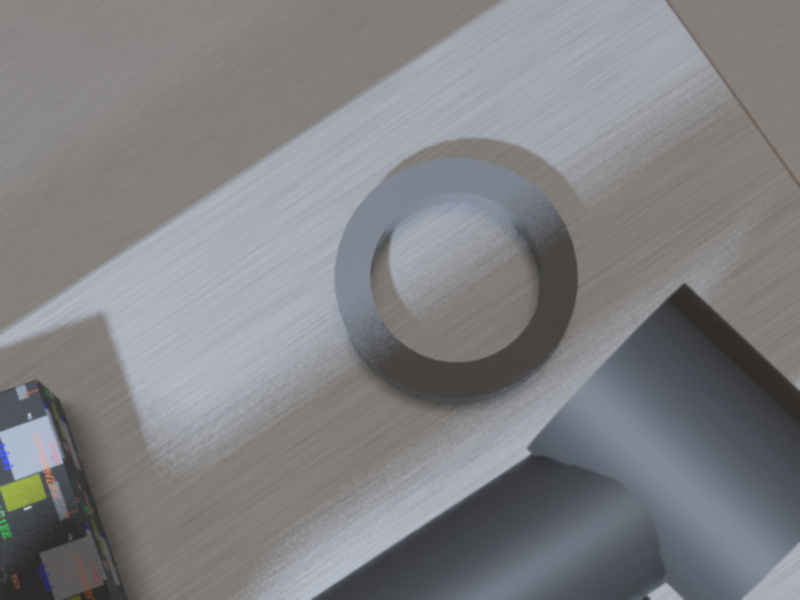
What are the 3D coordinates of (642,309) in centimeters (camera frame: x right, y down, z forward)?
(10.9, 0.4, 115.4)

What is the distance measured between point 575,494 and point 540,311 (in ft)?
1.522

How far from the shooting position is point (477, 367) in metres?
1.126

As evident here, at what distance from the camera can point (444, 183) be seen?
1139 millimetres

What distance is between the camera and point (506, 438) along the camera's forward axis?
1145 mm

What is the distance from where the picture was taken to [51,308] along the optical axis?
3.786 feet

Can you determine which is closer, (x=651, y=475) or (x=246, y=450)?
(x=651, y=475)

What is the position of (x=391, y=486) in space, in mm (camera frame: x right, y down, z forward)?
(-4, 83, 1142)

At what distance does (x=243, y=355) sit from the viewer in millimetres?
1151

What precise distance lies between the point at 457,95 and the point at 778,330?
0.180 metres

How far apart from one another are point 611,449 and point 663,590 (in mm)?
485

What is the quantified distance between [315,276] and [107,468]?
0.127 meters

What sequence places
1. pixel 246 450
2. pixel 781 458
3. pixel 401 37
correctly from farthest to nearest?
pixel 401 37 > pixel 246 450 > pixel 781 458

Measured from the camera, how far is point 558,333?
1128 mm

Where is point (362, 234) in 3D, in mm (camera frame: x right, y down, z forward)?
(-17, -29, 1135)

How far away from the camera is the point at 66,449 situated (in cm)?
109.5

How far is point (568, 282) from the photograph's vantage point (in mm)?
1132

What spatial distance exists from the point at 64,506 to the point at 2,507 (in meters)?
0.026

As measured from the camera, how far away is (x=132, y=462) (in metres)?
1.144

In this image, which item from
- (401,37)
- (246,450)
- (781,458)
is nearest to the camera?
(781,458)

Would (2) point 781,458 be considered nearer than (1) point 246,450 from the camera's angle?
Yes

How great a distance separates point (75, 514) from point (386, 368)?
154mm
